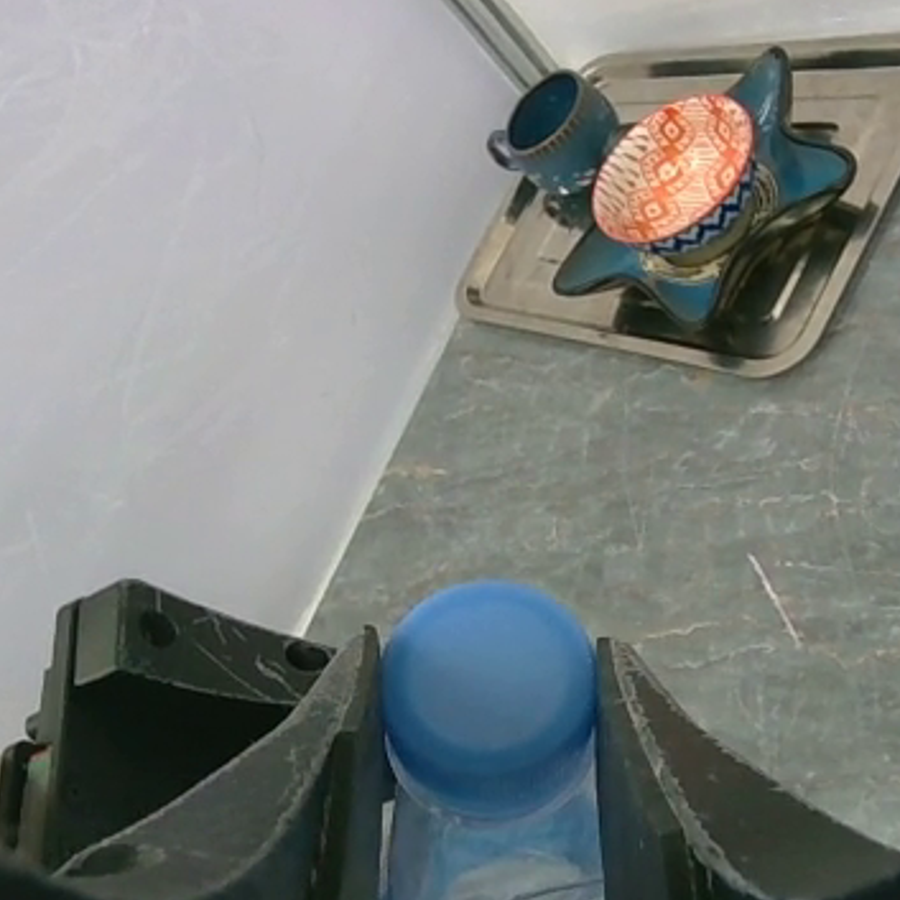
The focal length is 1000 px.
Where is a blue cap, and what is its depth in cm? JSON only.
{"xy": [490, 694], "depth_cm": 13.7}
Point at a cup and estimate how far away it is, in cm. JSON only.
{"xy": [562, 121], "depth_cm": 79.2}
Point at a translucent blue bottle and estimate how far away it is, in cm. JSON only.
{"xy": [495, 893], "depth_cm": 16.8}
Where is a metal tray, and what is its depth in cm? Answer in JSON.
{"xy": [868, 95], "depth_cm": 66.3}
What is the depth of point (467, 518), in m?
0.741
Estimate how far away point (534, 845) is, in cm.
16.3
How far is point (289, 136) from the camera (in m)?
0.781
